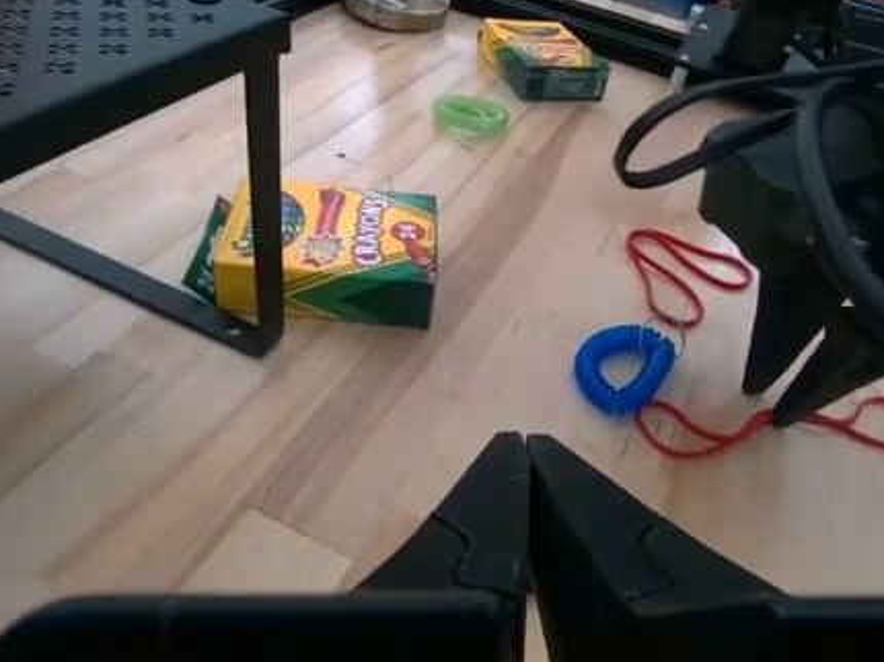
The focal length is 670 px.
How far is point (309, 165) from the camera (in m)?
0.397
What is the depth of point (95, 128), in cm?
15.2
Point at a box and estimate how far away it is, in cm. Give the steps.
Pixel: (549, 68)
Opposite edges: (488, 59), (603, 59)
Apparent size = 603 − 488 = 115 px
Physical size ≈ 9.2 cm
Depth = focal length × physical size ÷ apparent size = 670 × 9.2 ÷ 115 = 53.6 cm
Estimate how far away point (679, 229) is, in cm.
41.0
